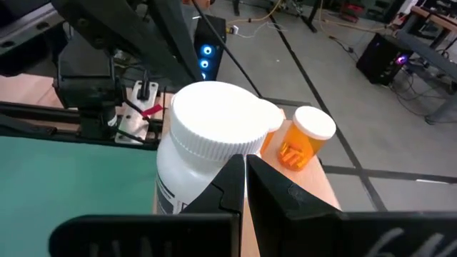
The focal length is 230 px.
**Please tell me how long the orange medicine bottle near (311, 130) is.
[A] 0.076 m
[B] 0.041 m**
[A]

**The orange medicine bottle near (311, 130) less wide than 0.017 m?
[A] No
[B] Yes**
[A]

